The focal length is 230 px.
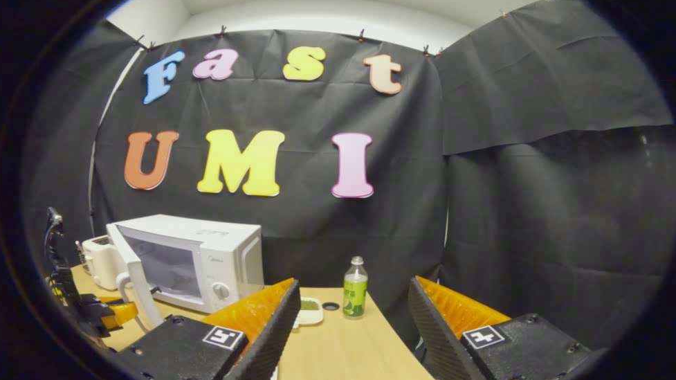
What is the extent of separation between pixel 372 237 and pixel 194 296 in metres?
0.759

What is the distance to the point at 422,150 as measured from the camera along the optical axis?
0.990m

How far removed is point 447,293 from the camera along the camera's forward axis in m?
0.109

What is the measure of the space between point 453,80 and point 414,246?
97.7 cm

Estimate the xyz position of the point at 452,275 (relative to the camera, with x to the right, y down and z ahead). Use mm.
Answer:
(535, 455, 863)

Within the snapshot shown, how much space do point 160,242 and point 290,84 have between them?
901 millimetres

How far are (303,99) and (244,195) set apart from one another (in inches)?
21.72

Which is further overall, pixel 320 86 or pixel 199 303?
pixel 320 86

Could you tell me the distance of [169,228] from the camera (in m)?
0.510

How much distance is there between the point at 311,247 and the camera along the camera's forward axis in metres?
0.895

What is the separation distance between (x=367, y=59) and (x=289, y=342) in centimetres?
134.8

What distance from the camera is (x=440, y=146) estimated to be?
0.998 metres

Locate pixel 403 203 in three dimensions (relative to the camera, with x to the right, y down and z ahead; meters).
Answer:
(0.301, 0.068, 0.983)

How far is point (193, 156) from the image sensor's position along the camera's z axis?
0.813 metres

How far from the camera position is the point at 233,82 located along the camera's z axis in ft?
2.813

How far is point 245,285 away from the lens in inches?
19.04

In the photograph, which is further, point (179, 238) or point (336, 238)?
point (336, 238)

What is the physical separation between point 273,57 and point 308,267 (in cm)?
114.3

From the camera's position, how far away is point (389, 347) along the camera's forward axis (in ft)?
1.284

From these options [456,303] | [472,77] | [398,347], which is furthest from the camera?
[472,77]

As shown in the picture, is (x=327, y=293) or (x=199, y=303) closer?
(x=199, y=303)

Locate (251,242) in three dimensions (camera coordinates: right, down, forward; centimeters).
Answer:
(-25.7, 17.5, 60.2)

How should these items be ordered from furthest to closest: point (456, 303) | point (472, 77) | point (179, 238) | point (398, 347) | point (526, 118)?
point (472, 77)
point (526, 118)
point (179, 238)
point (398, 347)
point (456, 303)
